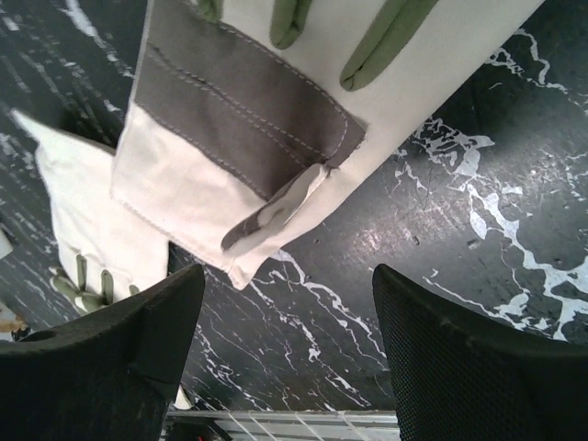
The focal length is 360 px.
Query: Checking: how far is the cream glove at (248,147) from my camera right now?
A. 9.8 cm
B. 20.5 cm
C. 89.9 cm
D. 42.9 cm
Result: B.
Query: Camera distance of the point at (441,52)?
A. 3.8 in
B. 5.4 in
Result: B.
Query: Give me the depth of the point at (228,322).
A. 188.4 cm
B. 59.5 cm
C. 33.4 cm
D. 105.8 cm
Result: C.
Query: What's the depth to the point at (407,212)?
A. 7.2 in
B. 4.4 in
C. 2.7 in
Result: A.
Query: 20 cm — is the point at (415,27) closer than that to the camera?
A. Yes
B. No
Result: A.
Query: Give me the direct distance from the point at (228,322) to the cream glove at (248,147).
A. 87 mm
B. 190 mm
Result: B.
